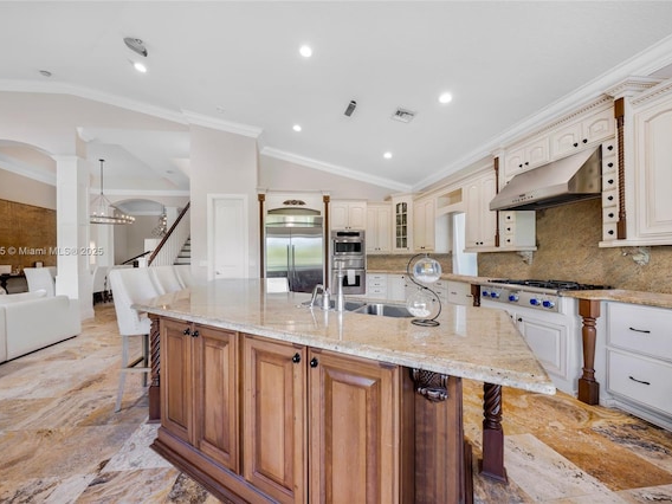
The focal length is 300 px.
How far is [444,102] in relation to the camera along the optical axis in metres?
3.18

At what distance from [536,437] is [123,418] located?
9.14 ft

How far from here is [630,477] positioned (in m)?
1.53

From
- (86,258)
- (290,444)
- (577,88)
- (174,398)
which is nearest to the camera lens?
(290,444)

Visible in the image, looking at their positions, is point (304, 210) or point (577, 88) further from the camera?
point (304, 210)

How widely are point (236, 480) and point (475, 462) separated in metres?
1.27

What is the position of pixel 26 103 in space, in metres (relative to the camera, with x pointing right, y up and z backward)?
(-4.97, 2.38, -4.65)

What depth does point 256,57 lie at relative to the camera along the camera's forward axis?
10.2 feet

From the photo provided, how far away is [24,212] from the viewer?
6587 millimetres

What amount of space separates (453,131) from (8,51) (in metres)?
5.83

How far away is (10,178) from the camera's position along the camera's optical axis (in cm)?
635

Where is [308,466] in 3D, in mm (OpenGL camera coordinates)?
(-105, -796, -1095)

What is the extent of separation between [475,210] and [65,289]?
6.28 metres

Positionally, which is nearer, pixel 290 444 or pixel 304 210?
pixel 290 444

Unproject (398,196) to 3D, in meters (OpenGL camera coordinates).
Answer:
(1.17, 1.04, -5.66)

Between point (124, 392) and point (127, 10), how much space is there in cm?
368

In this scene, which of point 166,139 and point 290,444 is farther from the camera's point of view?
point 166,139

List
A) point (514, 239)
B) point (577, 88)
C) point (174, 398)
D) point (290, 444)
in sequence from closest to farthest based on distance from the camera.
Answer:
point (290, 444) → point (174, 398) → point (577, 88) → point (514, 239)

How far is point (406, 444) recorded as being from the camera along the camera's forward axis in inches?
38.9

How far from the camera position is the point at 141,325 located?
7.00ft

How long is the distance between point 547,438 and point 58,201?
6.77 m

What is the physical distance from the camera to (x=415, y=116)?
354cm

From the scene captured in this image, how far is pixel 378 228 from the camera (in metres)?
5.77
